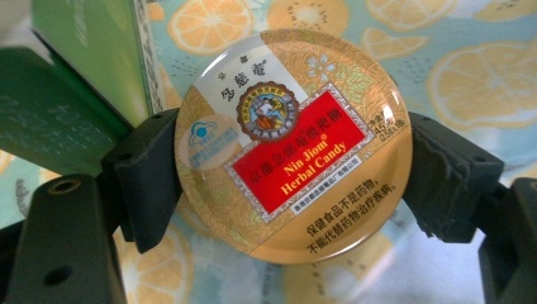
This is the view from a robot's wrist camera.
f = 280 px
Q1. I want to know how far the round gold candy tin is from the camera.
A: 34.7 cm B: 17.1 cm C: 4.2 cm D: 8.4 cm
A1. D

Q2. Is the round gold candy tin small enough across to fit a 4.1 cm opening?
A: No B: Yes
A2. A

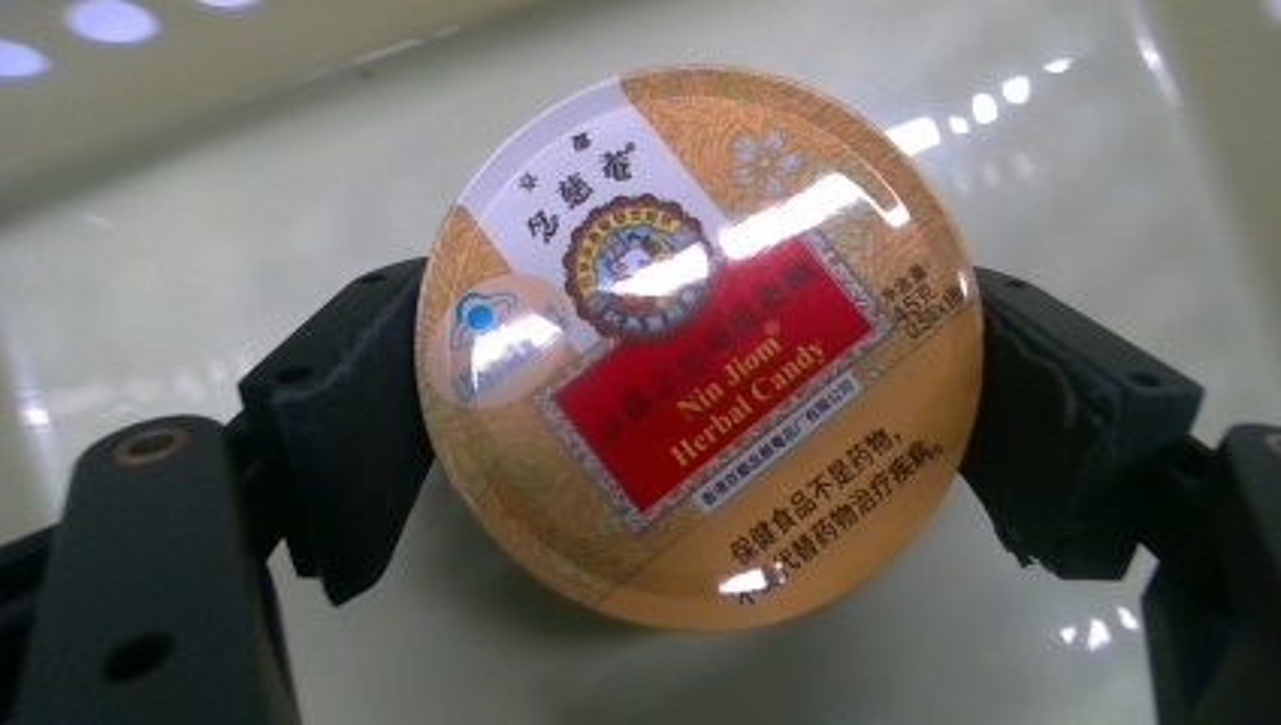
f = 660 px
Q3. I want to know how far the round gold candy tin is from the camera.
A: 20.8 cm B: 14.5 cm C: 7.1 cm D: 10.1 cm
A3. C

